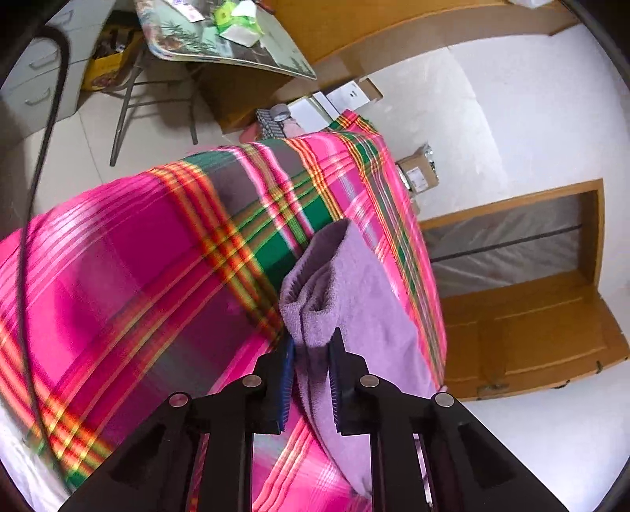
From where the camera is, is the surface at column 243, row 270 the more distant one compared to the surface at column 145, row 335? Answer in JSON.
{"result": true}
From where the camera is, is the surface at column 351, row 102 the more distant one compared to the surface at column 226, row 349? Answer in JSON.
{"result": true}
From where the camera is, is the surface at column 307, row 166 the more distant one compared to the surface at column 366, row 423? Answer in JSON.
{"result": true}
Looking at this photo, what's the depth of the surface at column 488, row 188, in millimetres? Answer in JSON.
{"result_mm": 1096}
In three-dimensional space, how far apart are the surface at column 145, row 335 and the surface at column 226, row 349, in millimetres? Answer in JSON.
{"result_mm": 50}
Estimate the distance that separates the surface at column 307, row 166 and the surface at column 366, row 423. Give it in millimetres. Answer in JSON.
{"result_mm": 224}
